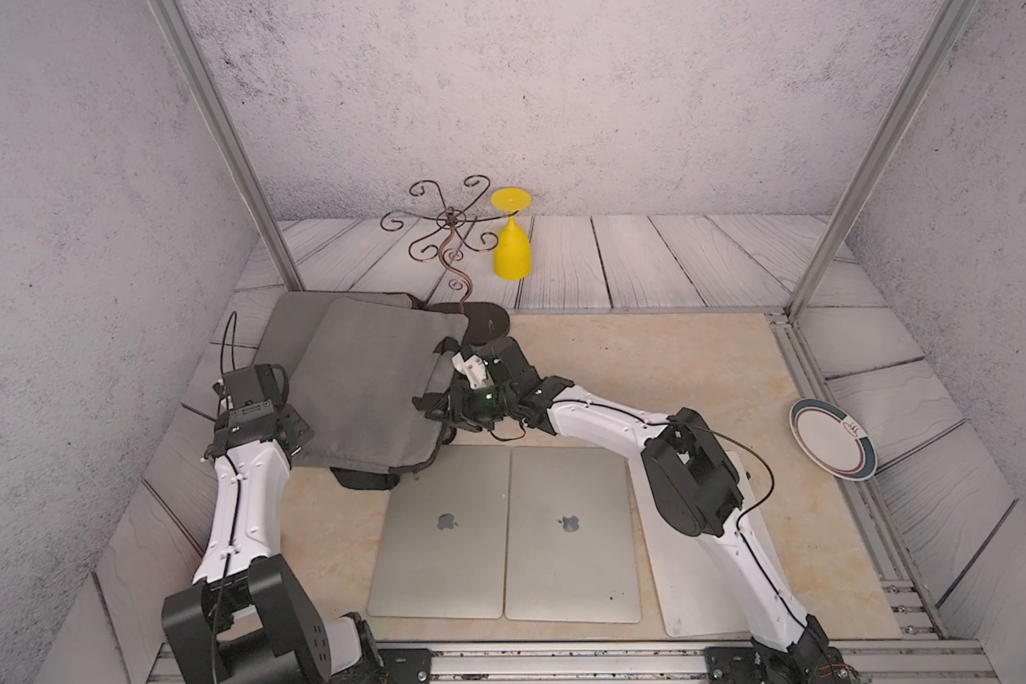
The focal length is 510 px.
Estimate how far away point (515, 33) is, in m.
0.825
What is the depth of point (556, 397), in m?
0.738
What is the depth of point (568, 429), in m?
0.728
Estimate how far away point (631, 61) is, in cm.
86.0
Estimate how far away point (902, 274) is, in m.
0.928
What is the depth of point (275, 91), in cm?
88.6
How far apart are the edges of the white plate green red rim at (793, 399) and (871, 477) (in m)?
0.190
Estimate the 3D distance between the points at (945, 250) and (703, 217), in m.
0.414
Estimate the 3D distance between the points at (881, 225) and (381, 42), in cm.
95.9
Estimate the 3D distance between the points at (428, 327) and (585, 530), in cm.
50.8
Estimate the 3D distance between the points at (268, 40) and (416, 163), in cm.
29.6
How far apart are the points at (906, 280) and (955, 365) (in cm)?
18.1
